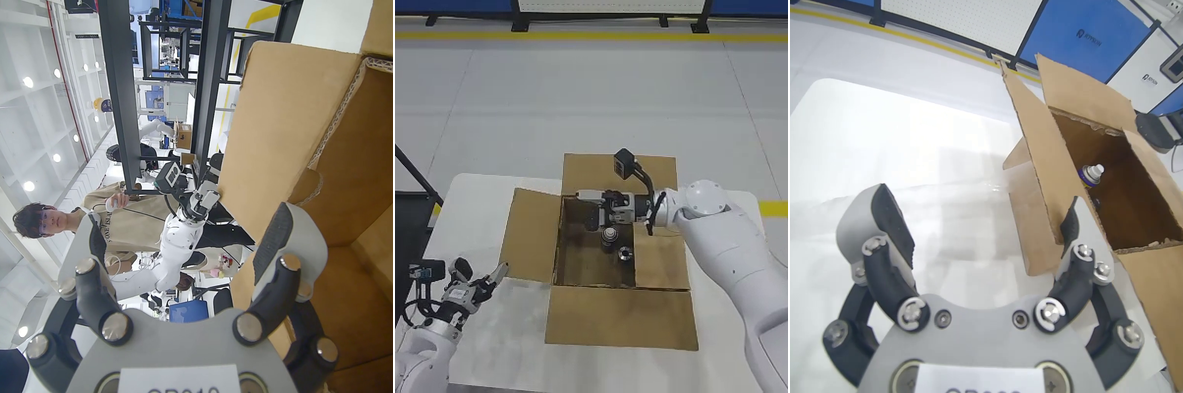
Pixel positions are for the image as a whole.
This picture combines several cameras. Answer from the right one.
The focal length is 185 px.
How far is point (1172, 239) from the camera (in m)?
0.268
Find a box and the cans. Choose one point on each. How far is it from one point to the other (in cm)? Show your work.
Box: pixel (1163, 263), depth ≈ 19.6 cm
Cans: pixel (1091, 174), depth ≈ 34.0 cm
Difference in the image plane ≈ 11.3 cm
Depth difference = 34.0 − 19.6 = 14.4 cm
Distance = √(difference in the image plane² + depth difference²) = √(11.3² + 14.4²) = 18.3 cm
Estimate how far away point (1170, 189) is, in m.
0.318
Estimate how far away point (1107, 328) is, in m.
0.067
